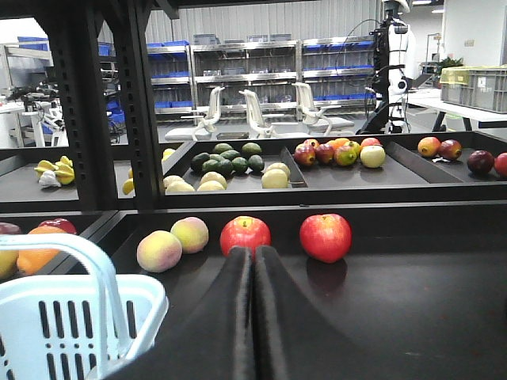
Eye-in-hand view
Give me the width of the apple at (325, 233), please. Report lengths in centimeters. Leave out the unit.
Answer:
9.5
